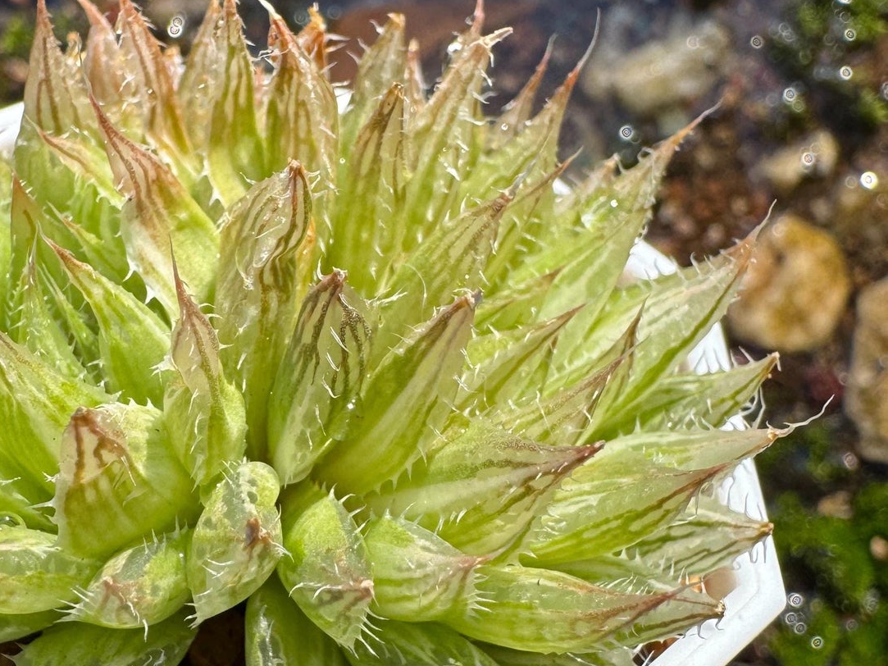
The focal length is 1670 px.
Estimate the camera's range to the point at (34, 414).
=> Its depth is about 12.3 cm.
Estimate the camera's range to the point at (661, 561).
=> Its depth is about 13.1 cm.
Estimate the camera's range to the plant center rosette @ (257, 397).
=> Its depth is about 12.9 cm.
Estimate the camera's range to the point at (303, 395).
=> Its depth is about 12.4 cm.
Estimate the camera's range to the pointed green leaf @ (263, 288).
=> Its depth is about 12.5 cm.
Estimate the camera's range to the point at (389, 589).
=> Its depth is about 12.3 cm.
